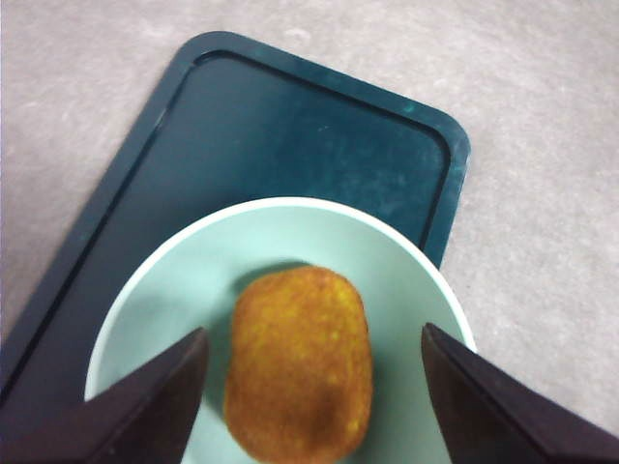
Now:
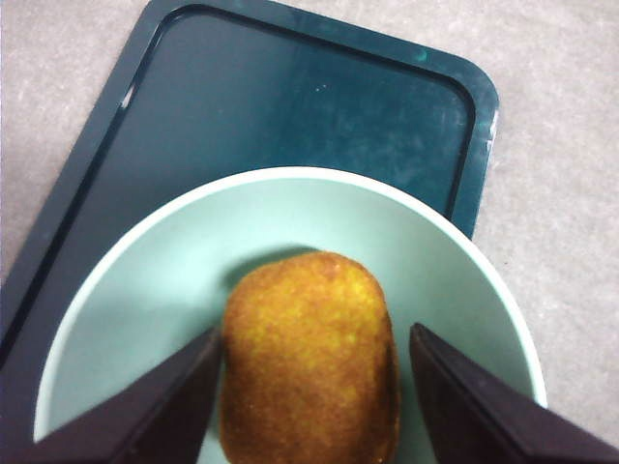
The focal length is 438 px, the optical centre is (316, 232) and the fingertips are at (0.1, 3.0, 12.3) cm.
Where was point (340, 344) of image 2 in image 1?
[326, 340]
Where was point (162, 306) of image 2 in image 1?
[182, 305]
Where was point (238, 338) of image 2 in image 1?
[245, 332]
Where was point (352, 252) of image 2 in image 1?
[339, 268]
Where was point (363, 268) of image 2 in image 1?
[347, 281]
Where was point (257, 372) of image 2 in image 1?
[259, 359]
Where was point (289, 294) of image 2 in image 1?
[287, 299]
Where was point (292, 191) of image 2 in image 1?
[297, 217]
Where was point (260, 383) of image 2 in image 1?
[261, 368]
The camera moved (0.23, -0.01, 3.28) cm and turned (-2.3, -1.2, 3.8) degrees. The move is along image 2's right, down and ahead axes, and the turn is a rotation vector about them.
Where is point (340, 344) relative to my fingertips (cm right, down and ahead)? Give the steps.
Match in image 1: (326, 340)
Lens distortion: small
With the camera's turn undone = (326, 340) rotated by (2.3, 1.2, -3.8) degrees = (342, 320)
Shift in y = 320 - 344 = -24 px
Pixels from centre = 320 - 232 = 88 px
Depth = (focal length · move down - pixels from centre · move ahead) / shift = (438 · (-0.01) - 88 · 3.28) / (-24) = (-4.38 - 288.64) / (-24) = -293.02 / (-24) = 12.2 cm
Right of the camera = (x - centre x) · depth / focal length = (340 - 316) · 12.2 / 438 = 0.7 cm
Down from the camera = (y - centre y) · depth / focal length = (344 - 232) · 12.2 / 438 = 3.1 cm
Offset = (right, down, depth) - fingertips = (0.7, 3.1, 12.2) - (0.1, 3.0, 12.3) = (0.6, 0.1, -0.1) cm
If I closed now, would that point be between the fingertips? yes
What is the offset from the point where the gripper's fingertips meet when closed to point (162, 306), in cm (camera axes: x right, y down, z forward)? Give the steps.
Match in image 1: (182, 305)
Lens distortion: small
With the camera's turn undone = (182, 305) rotated by (2.3, 1.2, -3.8) degrees = (197, 295)
Shift in x = 197 - 162 = 35 px
Pixels from centre = 197 - 316 = -119 px
Depth = (focal length · move right - pixels from centre · move ahead) / shift = (438 · 0.23 - (-119) · 3.28) / 35 = (100.74 - (-390.32)) / 35 = 491.06 / 35 = 14.0 cm
Right of the camera = (x - centre x) · depth / focal length = (162 - 316) · 14.0 / 438 = -4.9 cm
Down from the camera = (y - centre y) · depth / focal length = (306 - 232) · 14.0 / 438 = 2.4 cm
Offset = (right, down, depth) - fingertips = (-4.9, 2.4, 14.0) - (0.1, 3.0, 12.3) = (-5.0, -0.6, 1.7) cm
If I closed now, would that point be between the fingertips? no
